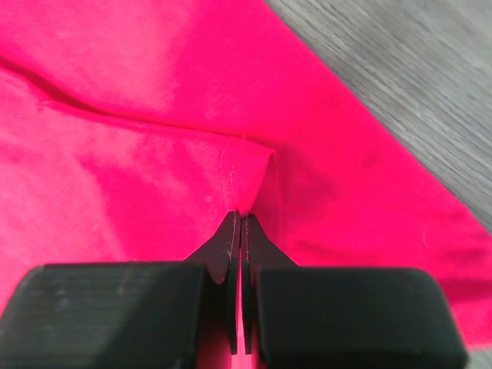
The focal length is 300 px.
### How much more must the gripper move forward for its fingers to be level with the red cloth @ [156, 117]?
1.7 inches

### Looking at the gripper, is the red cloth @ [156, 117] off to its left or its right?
left

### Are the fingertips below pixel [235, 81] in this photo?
yes

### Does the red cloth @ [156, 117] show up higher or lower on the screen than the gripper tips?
higher

